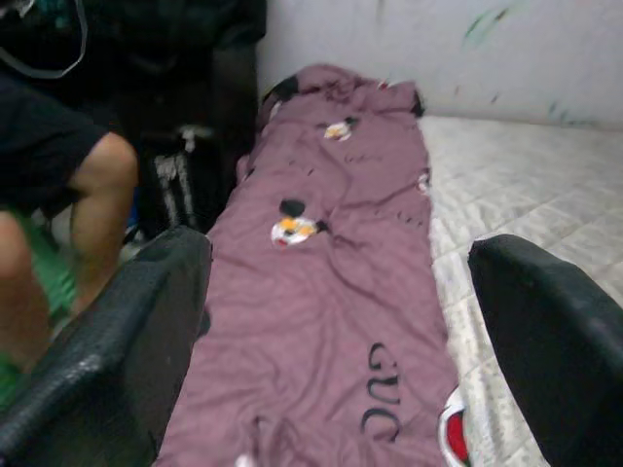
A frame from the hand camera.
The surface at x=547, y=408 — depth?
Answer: 2.8 in
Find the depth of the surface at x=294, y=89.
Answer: 50.1 in
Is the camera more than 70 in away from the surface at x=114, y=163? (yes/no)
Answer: no
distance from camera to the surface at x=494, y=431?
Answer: 18.3 in
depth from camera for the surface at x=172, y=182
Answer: 47.6 in
